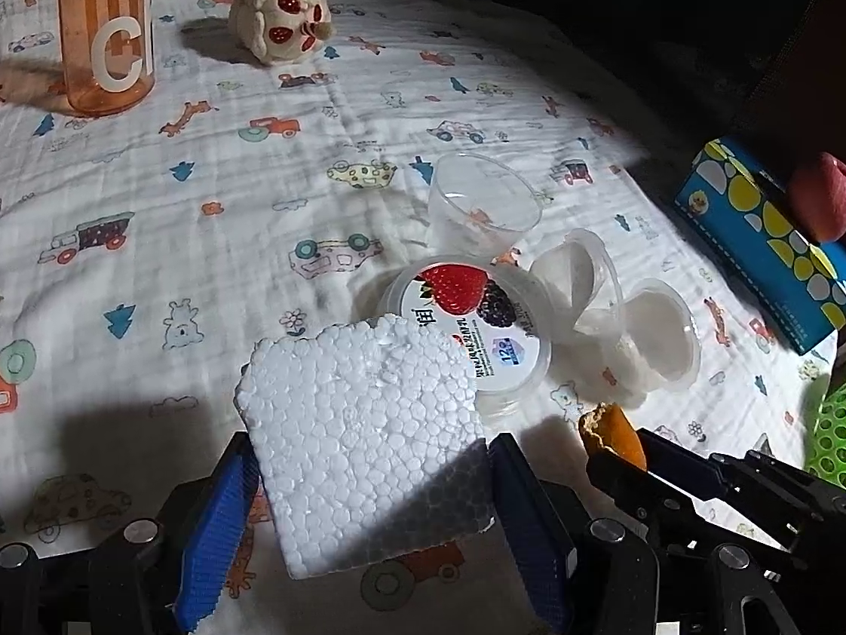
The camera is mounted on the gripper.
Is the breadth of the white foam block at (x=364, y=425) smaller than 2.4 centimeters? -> no
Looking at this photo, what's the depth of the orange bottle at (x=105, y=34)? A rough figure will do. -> Close to 23 centimeters.
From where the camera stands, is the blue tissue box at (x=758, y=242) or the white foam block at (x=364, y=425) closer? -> Going with the white foam block.
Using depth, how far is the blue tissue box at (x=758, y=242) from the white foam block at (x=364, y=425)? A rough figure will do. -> 44 centimeters
